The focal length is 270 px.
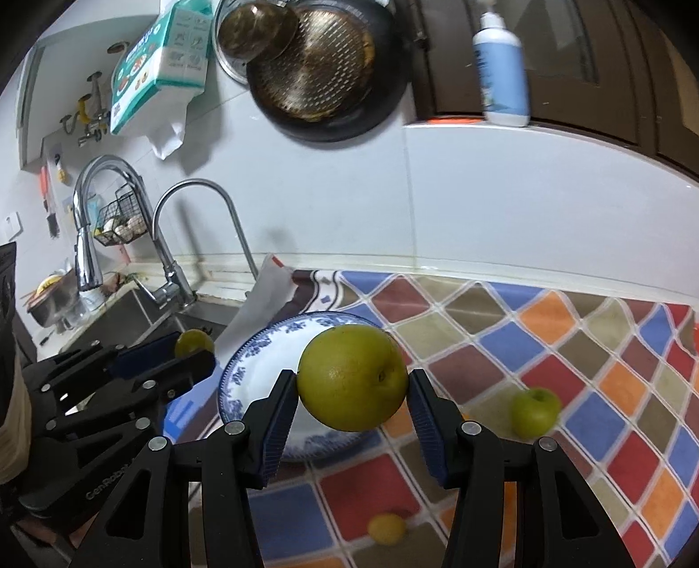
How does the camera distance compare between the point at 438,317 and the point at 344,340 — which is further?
the point at 438,317

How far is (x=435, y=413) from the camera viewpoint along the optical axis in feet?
0.273

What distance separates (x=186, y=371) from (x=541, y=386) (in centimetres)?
32.4

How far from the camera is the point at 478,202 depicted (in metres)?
0.308

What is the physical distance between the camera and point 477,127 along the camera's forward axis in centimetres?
25.9

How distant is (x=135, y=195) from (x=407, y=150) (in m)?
0.510

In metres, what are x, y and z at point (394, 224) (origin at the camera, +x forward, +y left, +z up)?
(0.374, -0.062, 0.084)

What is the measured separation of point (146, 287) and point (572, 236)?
3.375 ft

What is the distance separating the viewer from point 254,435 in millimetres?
72

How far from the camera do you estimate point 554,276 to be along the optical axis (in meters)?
0.304

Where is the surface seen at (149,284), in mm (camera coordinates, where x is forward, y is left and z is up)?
(694, 626, 10)

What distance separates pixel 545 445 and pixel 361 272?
1.180ft

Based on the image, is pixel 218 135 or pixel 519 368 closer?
pixel 519 368

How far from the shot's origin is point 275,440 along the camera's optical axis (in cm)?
7.6

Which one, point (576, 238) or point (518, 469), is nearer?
point (518, 469)

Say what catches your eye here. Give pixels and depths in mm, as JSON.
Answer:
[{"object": "small yellow fruit", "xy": [386, 528], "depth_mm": 138}, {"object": "glossy diamond-patterned cloth", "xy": [570, 351], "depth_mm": 253}, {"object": "small green apple", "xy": [533, 411], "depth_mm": 174}]

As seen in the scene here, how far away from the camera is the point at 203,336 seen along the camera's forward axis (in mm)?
153

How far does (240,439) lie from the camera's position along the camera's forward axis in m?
0.068
